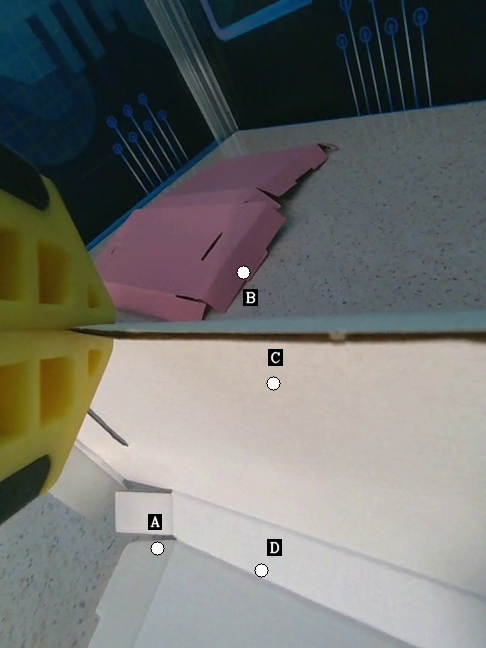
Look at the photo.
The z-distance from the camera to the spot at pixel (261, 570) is 18.6 cm.
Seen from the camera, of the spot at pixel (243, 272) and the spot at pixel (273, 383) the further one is the spot at pixel (243, 272).
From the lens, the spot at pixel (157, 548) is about 22.7 cm away.
